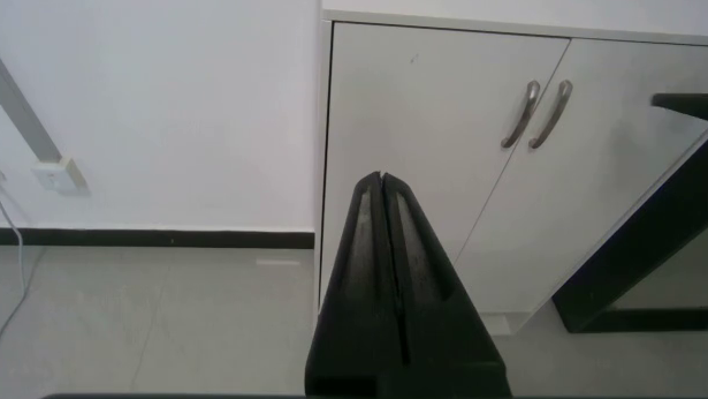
Question: Estimate depth: the spot at pixel column 435, row 17. Report lengths in cm.
Answer: 38.3 cm

Question: What depth does the camera see the spot at pixel column 189, row 220 at? Report lengths in cm.
Answer: 106.0 cm

Question: Tell me the distance from the viewpoint to the spot at pixel column 263, row 314. Report lengths in cm.
Answer: 102.8 cm

Question: In this image, is the spot at pixel column 63, row 183 over 37 cm away from the camera?
Answer: Yep

Question: What is the distance between the spot at pixel column 63, row 183 and the spot at pixel column 374, row 134, measured point to point? Report lengths in cm.
Answer: 83.9 cm

Question: how about the spot at pixel column 374, row 134, is it farther than 30 cm from the camera
Answer: Yep

Question: Okay, how far behind the spot at pixel column 560, row 224 does the spot at pixel column 81, row 287 sit? Report lengths in cm.
Answer: 33.8 cm

